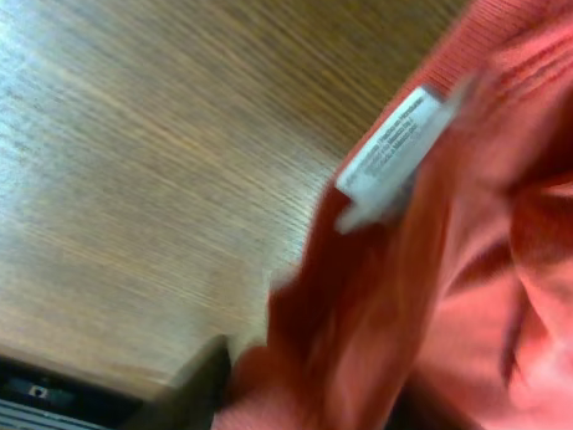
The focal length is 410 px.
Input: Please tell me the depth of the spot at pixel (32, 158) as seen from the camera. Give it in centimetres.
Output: The depth of the spot at pixel (32, 158) is 13.0cm.
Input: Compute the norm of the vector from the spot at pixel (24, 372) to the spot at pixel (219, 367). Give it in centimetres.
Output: Going straight from the spot at pixel (24, 372) to the spot at pixel (219, 367) covers 24.0cm.
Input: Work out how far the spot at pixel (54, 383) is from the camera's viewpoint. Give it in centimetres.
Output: Along the camera's viewing axis, the spot at pixel (54, 383) is 26.6cm out.
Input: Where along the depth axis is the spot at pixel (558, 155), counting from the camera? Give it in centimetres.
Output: The estimated depth of the spot at pixel (558, 155) from the camera is 10.3cm.
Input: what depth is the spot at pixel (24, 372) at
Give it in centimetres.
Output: Measured from the camera, the spot at pixel (24, 372) is 25.9cm away.
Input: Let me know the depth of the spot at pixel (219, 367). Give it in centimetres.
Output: Seen from the camera, the spot at pixel (219, 367) lies at a depth of 8.4cm.
